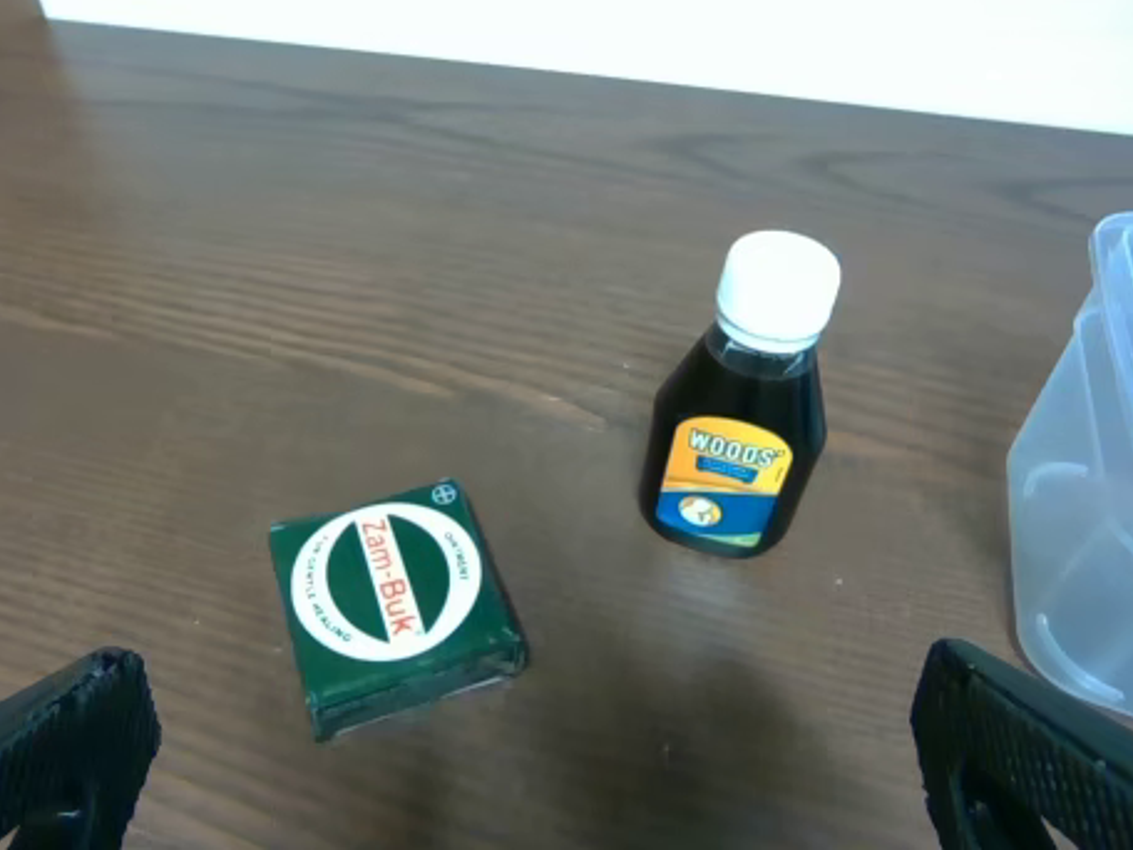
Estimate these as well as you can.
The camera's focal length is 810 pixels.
Prompt: In actual dimensions, is the dark bottle at 739,403 or the white cap at 783,267 shorter in length?
Response: the white cap

Prompt: Which way should someone move the dark bottle at 739,403 so it appears centred left-to-right in the photo, with the camera unchanged?
Response: left

Prompt: What is the camera-frame offset (left/right, up/down, forward/back) of the dark bottle at 739,403 relative to the white cap at 783,267?
Response: 0.6 cm left; 3.6 cm down; 2.1 cm forward

